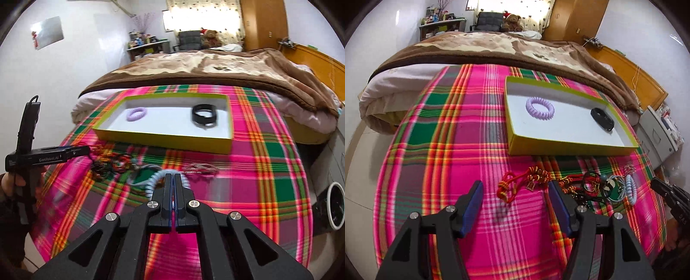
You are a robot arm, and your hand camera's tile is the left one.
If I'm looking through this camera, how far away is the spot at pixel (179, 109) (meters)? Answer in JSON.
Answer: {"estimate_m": 0.305}
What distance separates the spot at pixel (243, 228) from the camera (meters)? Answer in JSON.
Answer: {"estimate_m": 0.051}
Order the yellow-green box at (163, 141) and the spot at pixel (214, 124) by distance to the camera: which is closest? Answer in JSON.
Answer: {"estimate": "yellow-green box at (163, 141)"}
